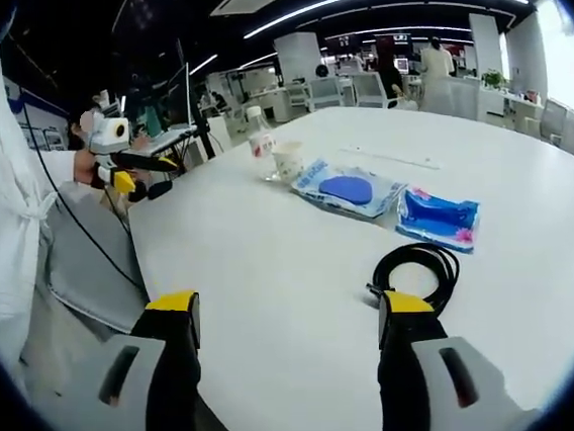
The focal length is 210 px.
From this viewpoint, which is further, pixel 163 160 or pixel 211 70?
pixel 211 70

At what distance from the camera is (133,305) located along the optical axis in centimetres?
27.5

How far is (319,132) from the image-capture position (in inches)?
29.89

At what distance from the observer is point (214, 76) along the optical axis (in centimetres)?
473.5

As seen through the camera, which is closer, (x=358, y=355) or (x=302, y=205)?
(x=358, y=355)

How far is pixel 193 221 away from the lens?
1.441ft

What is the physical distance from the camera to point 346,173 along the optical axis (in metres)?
0.433

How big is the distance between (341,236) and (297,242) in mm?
66

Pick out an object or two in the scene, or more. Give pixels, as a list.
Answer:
- coiled black cable [418,271]

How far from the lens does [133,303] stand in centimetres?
28.1

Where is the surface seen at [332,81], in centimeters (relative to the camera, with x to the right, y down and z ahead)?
(67.6, -192.2, 259.5)

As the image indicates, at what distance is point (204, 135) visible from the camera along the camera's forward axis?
2.733 feet

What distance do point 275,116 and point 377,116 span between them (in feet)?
13.643

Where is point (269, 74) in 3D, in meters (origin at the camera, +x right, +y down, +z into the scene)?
(-0.495, -3.953, 5.048)

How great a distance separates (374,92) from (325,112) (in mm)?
1838

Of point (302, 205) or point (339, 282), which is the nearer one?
point (339, 282)

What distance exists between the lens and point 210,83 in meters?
4.768

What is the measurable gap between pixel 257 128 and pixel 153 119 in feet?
4.031
